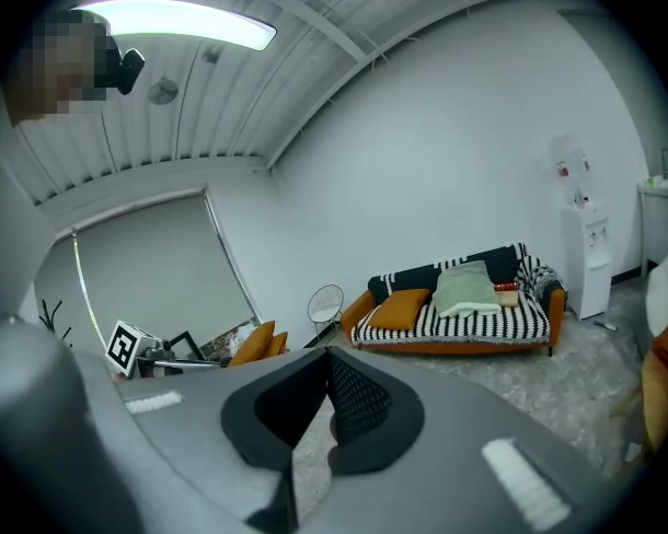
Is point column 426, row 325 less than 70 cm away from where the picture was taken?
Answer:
No.
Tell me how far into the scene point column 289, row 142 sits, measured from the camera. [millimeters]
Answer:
Point column 289, row 142 sits about 2301 mm away.
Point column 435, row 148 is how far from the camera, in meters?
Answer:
It's 1.324 m away.
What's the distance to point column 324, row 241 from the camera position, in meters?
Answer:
About 2.630 m from the camera.
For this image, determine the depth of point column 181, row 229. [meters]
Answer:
Close to 1.746 m.
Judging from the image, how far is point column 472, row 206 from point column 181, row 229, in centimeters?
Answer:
Looks like 348.1 cm.
